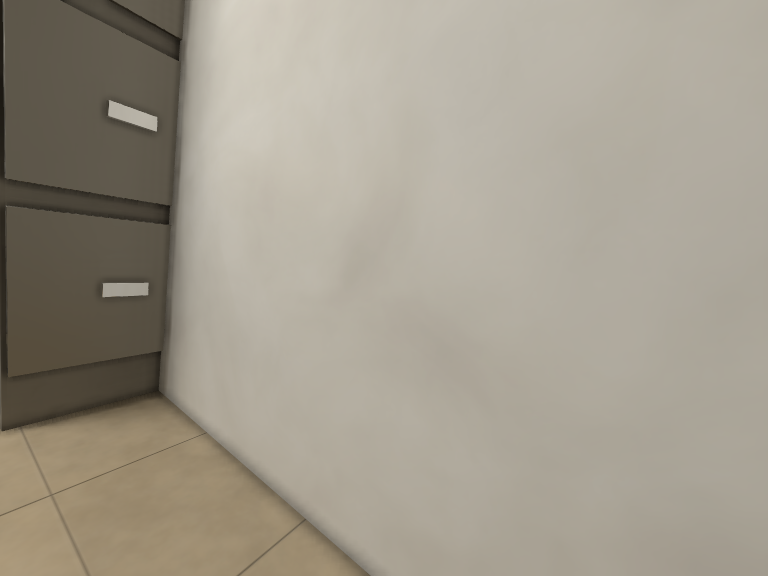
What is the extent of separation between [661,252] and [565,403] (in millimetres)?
213

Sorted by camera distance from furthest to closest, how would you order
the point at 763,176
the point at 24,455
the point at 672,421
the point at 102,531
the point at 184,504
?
the point at 24,455 → the point at 184,504 → the point at 102,531 → the point at 672,421 → the point at 763,176

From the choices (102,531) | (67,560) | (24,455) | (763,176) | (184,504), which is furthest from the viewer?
(24,455)

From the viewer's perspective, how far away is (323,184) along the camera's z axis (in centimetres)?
64.3

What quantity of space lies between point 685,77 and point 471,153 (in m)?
0.236

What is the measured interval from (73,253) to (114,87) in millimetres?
449

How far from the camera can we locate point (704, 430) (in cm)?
34.5

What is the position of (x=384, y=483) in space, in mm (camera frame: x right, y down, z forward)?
(1, 357, 583)

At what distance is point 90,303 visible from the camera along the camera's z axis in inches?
35.10

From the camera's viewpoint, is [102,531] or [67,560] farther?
[102,531]

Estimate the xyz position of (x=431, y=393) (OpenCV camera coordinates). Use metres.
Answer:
(0.078, 0.173, 0.524)

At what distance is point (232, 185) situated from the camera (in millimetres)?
819

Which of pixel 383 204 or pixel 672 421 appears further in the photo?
pixel 383 204

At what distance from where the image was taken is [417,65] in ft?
1.704

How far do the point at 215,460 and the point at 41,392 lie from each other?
510 mm

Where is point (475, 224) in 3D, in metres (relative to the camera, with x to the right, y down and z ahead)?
(0.136, -0.094, 0.475)

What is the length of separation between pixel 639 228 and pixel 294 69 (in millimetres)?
699

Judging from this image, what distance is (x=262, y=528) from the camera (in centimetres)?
66.8

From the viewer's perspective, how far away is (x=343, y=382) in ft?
2.068

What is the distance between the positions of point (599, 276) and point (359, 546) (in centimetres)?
64.5

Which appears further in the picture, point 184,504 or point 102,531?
point 184,504

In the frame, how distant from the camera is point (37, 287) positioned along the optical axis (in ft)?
2.625

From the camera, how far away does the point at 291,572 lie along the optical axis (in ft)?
1.944
